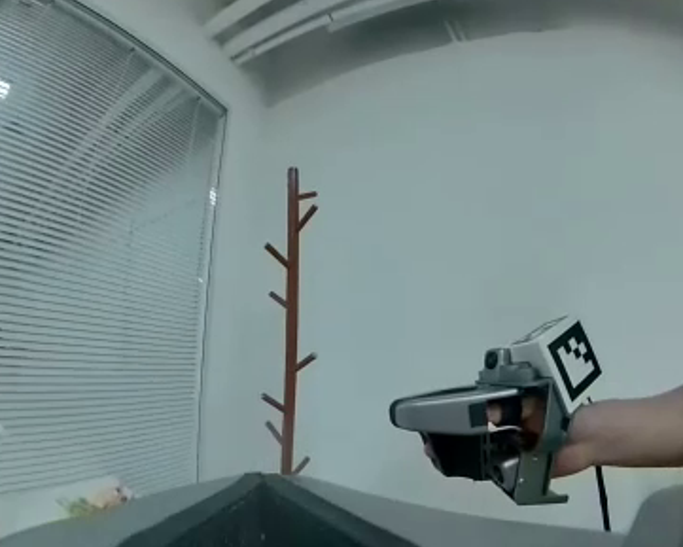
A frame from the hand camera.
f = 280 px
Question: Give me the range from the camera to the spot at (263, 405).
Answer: 106 centimeters.

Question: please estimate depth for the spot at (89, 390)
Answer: 58 centimeters.

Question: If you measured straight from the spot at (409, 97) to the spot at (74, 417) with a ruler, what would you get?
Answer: 194 centimeters.

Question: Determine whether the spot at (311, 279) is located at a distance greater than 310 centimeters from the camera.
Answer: No.

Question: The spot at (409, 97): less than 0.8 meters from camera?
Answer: No.

